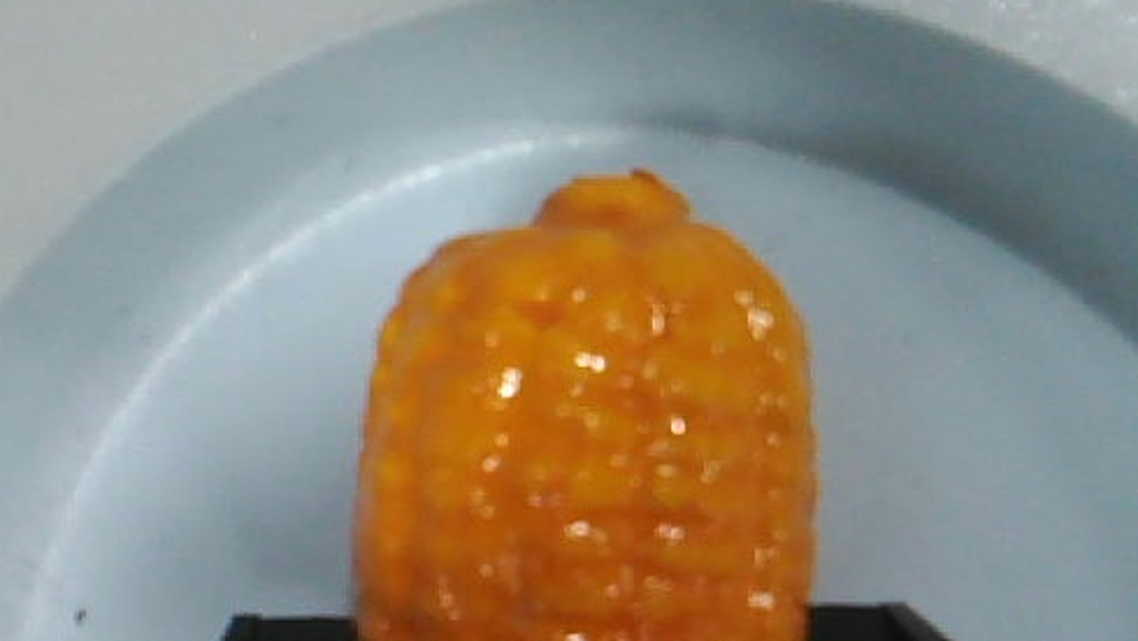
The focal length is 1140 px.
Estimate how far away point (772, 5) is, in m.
0.140
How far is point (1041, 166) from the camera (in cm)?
13.0
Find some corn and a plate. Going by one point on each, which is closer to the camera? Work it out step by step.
Corn: pixel (588, 486), depth ≈ 9.2 cm
Plate: pixel (1057, 323), depth ≈ 13.3 cm
Depths: 9.2 < 13.3
Answer: corn
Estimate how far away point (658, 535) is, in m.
0.093
